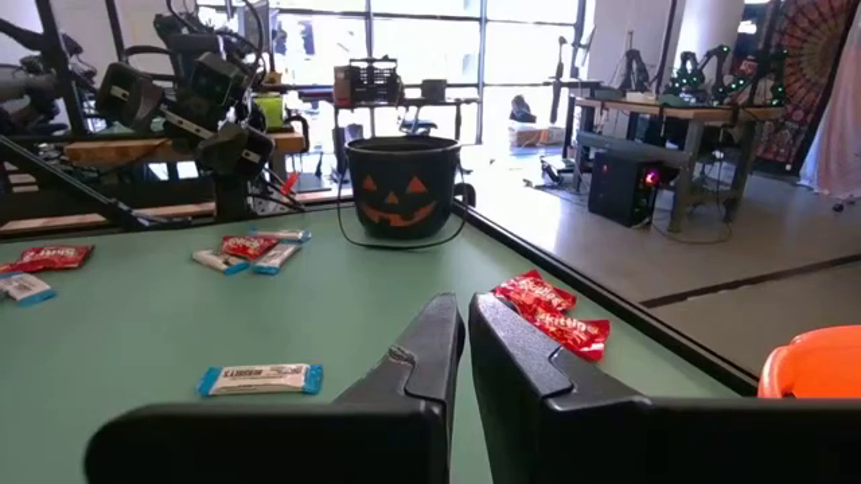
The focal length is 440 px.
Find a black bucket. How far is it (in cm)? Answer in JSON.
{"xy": [405, 166], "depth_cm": 55.6}
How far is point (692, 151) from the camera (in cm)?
294.0
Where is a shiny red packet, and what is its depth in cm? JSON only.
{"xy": [244, 246], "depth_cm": 57.8}
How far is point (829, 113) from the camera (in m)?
3.58
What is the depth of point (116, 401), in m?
0.32
